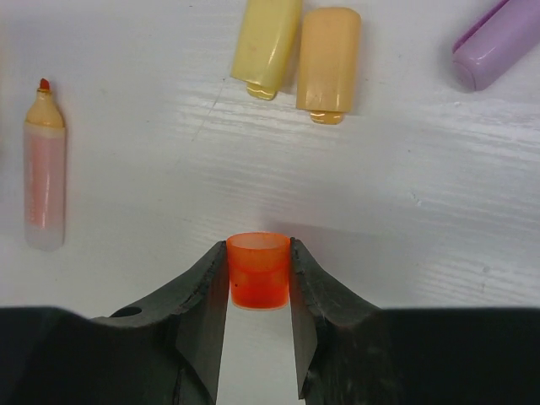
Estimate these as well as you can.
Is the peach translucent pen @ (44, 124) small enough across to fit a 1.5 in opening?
yep
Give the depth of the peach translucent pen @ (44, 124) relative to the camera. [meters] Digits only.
0.189
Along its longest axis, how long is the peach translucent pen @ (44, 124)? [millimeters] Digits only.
106
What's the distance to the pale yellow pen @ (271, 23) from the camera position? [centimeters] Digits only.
13.9
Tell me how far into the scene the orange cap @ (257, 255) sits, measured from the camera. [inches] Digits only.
5.1
